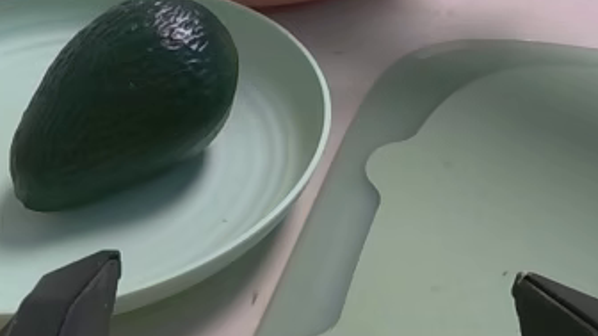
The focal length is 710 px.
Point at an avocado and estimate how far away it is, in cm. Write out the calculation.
Position in the image: (136, 95)
Opposite edges: (12, 149), (233, 43)
Span in pixels = √((233 − 12)² + (149 − 43)²) = 245 px
True span ≈ 8.3 cm
Distance = focal length × true span / span in pixels = 710 × 8.3 / 245 = 24.1 cm
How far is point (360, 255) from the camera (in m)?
0.240
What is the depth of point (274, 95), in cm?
28.8
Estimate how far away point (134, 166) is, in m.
0.241
